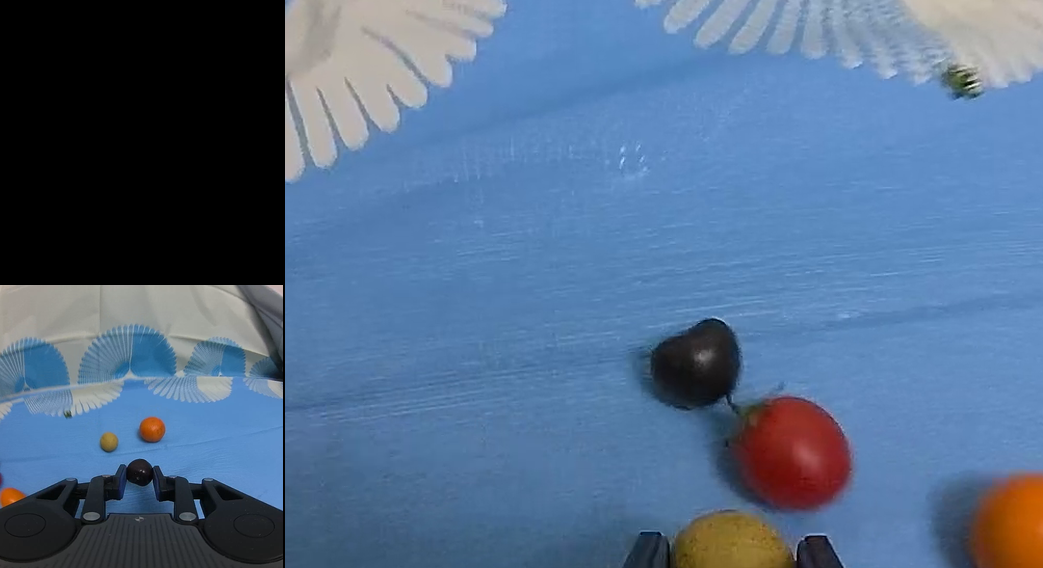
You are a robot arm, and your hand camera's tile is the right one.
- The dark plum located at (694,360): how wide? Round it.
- 1 inch
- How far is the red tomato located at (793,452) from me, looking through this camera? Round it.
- 8 inches
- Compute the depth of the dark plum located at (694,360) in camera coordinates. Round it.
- 9 inches
